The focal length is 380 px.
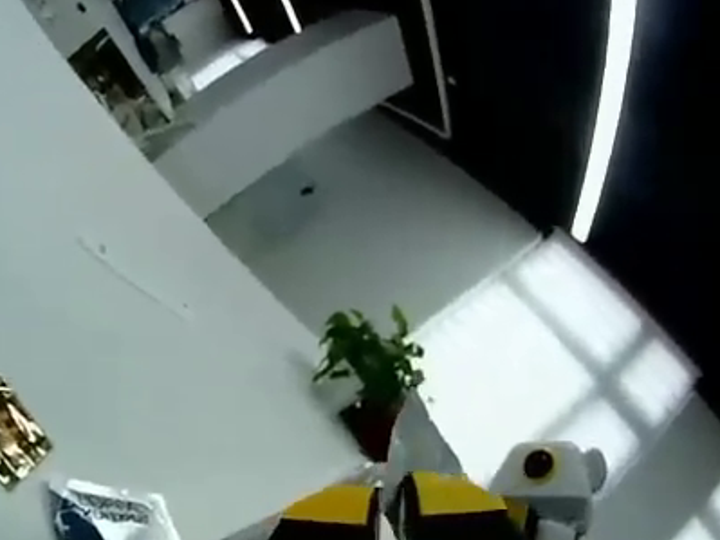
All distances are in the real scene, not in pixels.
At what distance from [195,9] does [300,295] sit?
5511mm

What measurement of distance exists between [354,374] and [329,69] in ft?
8.182

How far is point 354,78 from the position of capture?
2.881 metres

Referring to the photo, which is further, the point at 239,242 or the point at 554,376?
the point at 239,242

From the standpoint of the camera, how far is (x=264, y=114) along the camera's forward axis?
2709 millimetres

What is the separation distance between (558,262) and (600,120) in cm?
136.1

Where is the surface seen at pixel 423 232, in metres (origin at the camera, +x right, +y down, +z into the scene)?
(0.519, -0.317, 3.132)

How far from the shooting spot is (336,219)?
3371 mm

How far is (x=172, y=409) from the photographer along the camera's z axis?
371mm

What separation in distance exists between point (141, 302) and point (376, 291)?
2.536 m

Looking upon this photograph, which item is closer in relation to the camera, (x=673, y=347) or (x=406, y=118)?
(x=673, y=347)

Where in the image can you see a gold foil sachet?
(0,430)

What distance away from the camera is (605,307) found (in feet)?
8.045

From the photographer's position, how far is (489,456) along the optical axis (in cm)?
217.6

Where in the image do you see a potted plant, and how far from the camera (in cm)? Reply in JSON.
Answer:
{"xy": [370, 363], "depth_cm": 105.3}

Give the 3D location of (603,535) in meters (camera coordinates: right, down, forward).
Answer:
(1.569, 1.710, 1.656)

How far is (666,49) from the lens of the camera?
133.2 centimetres

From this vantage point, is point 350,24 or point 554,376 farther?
point 350,24

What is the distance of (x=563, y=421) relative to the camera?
2.147 meters
